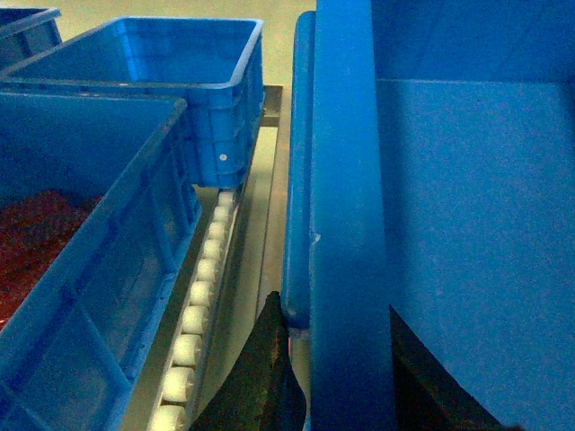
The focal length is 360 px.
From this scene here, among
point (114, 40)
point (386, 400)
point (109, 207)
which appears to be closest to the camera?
point (386, 400)

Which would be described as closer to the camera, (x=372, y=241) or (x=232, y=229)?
(x=372, y=241)

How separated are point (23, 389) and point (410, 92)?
31.7 cm

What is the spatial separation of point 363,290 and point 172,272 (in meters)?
0.388

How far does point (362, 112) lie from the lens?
0.278 ft

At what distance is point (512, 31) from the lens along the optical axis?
24.7 cm

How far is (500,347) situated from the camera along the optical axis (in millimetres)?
214

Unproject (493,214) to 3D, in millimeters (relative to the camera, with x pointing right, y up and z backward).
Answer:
(134, 7, -248)

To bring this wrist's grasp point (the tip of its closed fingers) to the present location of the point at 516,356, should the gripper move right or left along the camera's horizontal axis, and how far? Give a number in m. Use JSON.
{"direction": "right", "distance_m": 0.119}

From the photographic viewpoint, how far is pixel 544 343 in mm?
216

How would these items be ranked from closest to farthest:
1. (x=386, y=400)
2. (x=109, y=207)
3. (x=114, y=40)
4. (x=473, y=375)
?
1. (x=386, y=400)
2. (x=473, y=375)
3. (x=109, y=207)
4. (x=114, y=40)

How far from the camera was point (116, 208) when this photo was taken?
284mm

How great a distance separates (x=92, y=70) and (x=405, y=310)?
748 millimetres

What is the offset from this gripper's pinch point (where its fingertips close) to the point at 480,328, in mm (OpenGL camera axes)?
(102, -40, -118)

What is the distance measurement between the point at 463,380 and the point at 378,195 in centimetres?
17.6

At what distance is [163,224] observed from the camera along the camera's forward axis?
15.00 inches

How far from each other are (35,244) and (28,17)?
593 millimetres

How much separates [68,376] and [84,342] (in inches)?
0.89

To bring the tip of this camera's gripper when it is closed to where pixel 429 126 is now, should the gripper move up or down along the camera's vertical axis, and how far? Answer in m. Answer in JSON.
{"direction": "up", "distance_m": 0.096}

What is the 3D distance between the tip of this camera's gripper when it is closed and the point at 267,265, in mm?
226

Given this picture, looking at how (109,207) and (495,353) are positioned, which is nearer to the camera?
(495,353)

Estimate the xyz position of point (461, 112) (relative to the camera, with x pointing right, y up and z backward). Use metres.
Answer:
(0.126, 0.085, -0.277)

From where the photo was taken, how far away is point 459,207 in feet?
0.817

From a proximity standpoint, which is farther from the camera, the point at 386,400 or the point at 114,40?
the point at 114,40

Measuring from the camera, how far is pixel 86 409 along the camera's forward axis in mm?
265

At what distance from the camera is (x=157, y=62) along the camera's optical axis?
2.725 feet

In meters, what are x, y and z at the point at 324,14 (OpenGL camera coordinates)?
(0.008, 0.059, -0.102)
